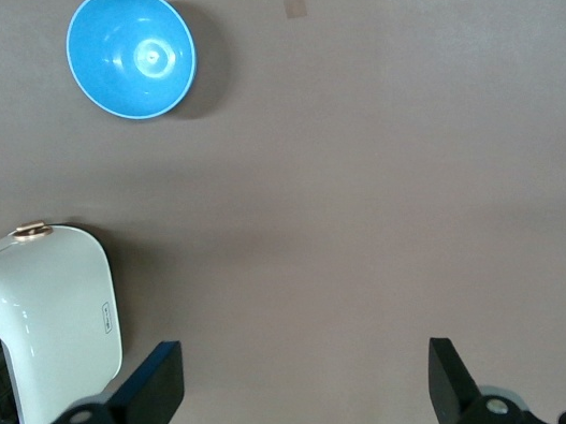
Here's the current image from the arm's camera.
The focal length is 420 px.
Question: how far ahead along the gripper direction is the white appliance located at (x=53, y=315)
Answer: 26 centimeters

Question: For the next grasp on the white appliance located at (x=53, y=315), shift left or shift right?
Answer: Left

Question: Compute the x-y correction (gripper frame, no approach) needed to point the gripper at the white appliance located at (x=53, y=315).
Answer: 29 centimeters left; 9 centimeters down

